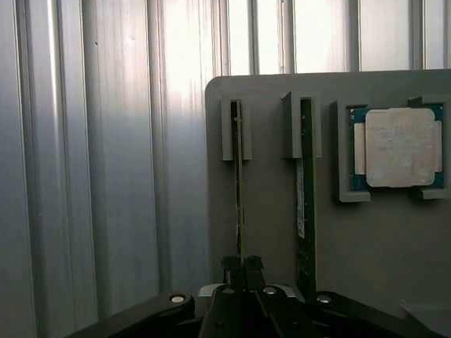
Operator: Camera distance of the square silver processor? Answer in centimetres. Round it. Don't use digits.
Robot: Seventeen centimetres.
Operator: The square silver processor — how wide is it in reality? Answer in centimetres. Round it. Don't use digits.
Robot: Five centimetres.
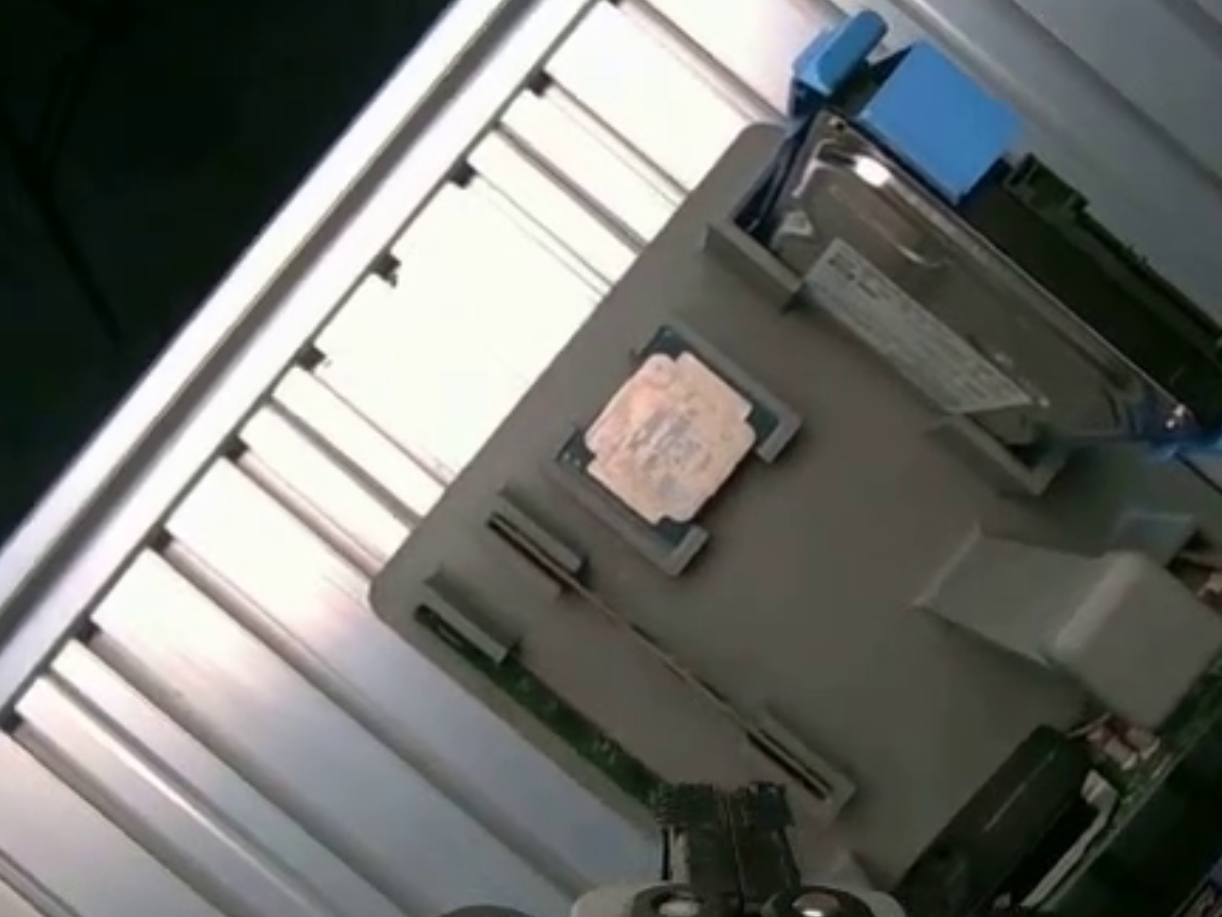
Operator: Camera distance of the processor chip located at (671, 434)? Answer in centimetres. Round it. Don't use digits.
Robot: Thirty-five centimetres.
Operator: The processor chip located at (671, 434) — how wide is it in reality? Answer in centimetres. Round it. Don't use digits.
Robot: Four centimetres.
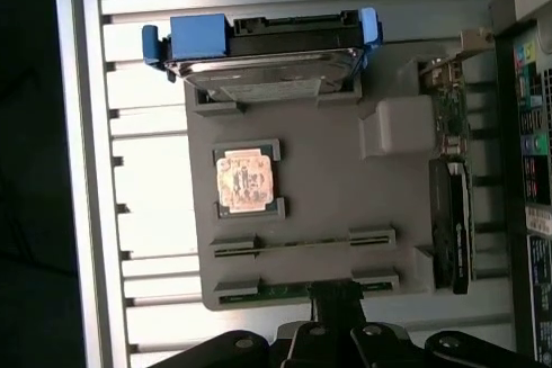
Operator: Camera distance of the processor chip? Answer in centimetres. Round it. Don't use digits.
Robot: Thirty-five centimetres.
